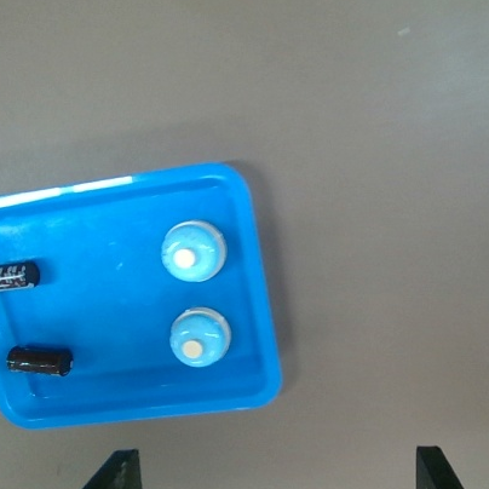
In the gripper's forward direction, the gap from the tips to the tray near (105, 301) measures 363 millimetres.
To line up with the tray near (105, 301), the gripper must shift left.
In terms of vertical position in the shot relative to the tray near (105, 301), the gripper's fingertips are further down.
